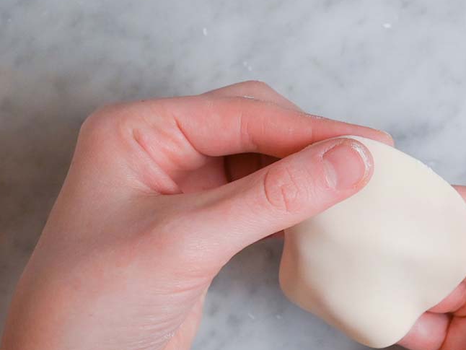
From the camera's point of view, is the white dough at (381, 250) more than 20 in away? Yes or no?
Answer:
No
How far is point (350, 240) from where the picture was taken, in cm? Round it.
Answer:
36 cm
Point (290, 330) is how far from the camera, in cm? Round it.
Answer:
43 cm
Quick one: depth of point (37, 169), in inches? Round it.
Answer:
17 in
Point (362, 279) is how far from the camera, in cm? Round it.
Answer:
37 cm
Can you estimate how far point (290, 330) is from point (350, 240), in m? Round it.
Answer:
0.08 m
